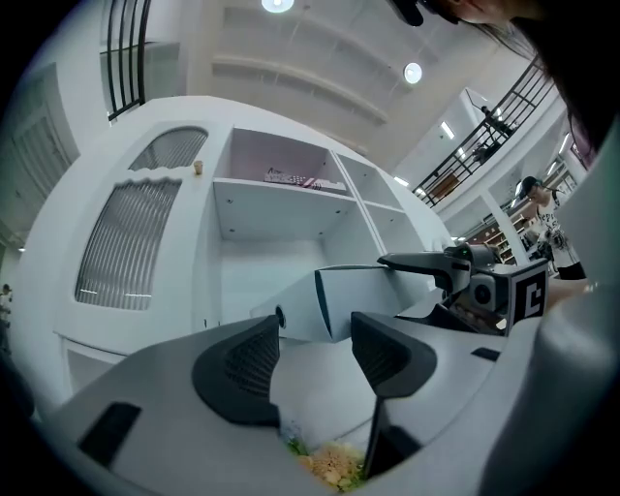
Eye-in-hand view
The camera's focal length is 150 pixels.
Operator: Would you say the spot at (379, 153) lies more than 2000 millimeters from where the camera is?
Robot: yes
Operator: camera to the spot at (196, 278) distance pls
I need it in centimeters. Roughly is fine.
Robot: Roughly 19 centimeters.
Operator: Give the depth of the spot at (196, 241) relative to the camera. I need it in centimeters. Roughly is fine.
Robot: It's roughly 19 centimeters from the lens.
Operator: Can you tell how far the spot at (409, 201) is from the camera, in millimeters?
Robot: 1451 millimeters or so.
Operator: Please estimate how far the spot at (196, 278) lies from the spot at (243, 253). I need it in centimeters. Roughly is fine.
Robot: I'd say 29 centimeters.
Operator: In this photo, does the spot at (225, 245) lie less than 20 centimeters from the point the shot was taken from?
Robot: no
